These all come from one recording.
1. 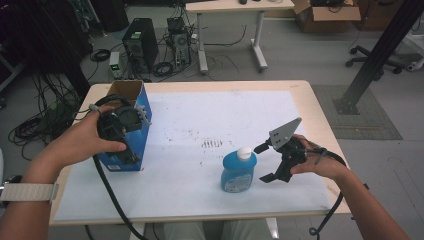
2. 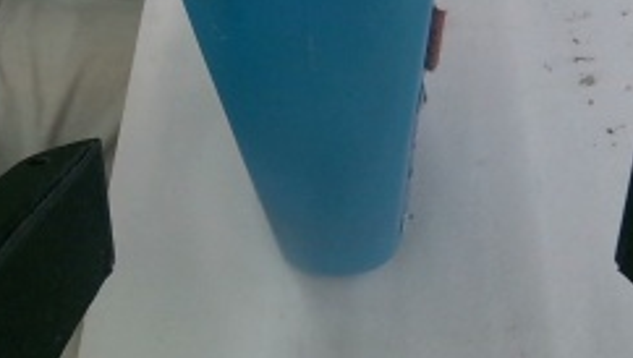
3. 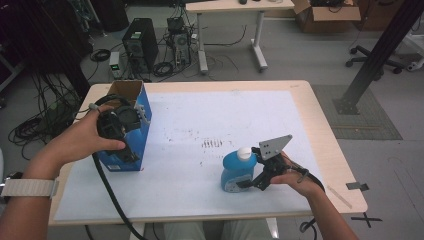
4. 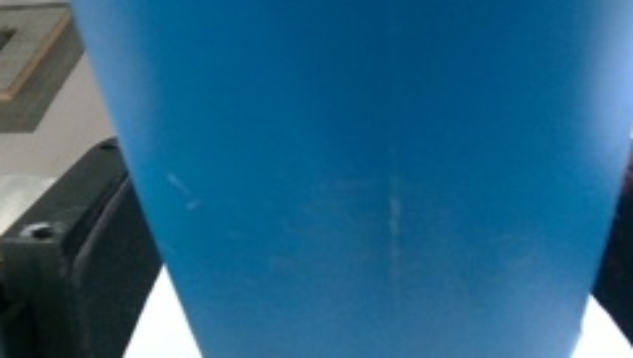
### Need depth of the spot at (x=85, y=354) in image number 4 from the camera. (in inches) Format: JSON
{"estimate_in": 2.8}

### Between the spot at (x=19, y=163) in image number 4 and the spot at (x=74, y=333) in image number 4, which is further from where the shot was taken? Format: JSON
{"estimate": "spot at (x=19, y=163) in image number 4"}

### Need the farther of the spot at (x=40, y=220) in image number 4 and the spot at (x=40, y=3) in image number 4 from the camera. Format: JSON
{"estimate": "spot at (x=40, y=3) in image number 4"}

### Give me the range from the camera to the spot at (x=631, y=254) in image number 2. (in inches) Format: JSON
{"estimate_in": 3.7}

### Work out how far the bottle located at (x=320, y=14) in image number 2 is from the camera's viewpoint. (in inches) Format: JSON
{"estimate_in": 3.0}

